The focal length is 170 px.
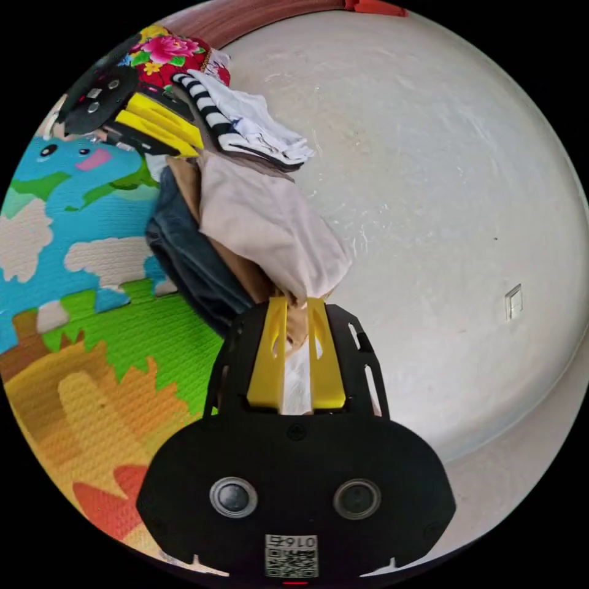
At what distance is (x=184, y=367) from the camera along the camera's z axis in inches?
8.14

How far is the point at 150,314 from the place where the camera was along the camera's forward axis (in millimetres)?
195

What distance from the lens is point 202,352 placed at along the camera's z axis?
9.52 inches

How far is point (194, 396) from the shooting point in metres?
0.199

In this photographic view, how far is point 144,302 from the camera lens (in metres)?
0.193

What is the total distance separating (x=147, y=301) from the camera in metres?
0.197

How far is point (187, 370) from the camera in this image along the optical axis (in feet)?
0.682
